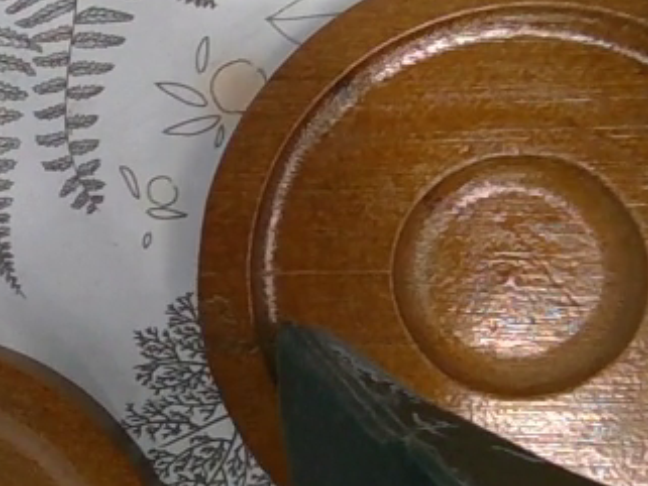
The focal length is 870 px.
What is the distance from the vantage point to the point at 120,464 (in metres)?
0.154

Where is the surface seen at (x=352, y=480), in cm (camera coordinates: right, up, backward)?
(0.3, -2.7, -10.3)

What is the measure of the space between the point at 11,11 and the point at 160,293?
0.211ft

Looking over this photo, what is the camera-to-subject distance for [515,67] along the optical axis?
0.156m

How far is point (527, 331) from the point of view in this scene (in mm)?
159

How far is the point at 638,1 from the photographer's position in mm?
155

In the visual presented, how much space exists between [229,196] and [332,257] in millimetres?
21

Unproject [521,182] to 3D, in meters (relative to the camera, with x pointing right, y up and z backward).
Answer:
(0.032, 0.010, -0.158)

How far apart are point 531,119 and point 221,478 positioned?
8.5cm

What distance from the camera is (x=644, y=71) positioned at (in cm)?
15.6

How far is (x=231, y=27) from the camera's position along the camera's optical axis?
165 mm

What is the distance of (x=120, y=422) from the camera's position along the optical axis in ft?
0.541

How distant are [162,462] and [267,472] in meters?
0.022

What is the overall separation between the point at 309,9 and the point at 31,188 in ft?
0.209

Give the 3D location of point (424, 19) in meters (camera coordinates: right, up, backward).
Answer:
(0.016, 0.038, -0.154)

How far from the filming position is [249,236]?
0.156 metres

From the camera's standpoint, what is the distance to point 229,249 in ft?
0.511

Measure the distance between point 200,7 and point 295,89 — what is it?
0.028 meters
